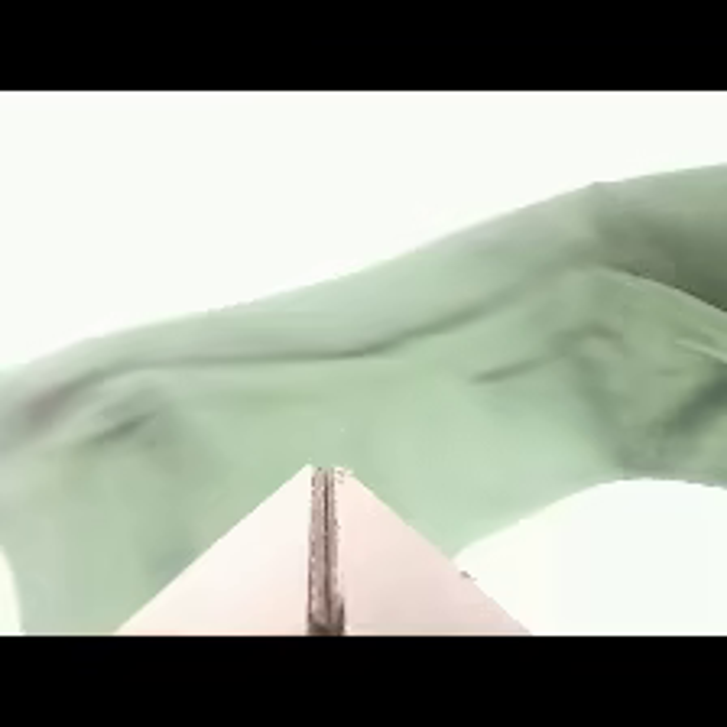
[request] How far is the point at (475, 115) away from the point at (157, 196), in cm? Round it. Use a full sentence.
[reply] The direct distance between the point at (475, 115) and the point at (157, 196) works out to 16 centimetres.
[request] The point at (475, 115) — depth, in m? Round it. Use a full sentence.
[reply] The point at (475, 115) appears at a camera distance of 0.37 metres.
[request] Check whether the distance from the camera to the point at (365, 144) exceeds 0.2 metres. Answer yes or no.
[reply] yes
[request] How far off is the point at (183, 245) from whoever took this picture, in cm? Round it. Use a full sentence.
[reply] Seen from the camera, the point at (183, 245) lies at a depth of 33 centimetres.
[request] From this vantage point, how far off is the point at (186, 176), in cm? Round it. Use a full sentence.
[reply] The estimated depth of the point at (186, 176) from the camera is 33 centimetres.
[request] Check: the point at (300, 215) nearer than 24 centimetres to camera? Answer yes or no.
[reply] no
